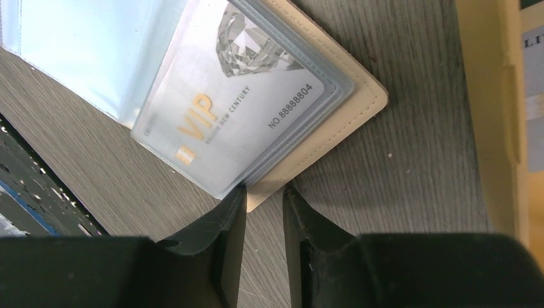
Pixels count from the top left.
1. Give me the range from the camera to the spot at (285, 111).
approx. 11.0 centimetres
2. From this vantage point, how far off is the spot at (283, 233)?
approx. 17.0 centimetres
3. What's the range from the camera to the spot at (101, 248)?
approx. 3.3 centimetres
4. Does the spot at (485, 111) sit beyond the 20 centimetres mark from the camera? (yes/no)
no
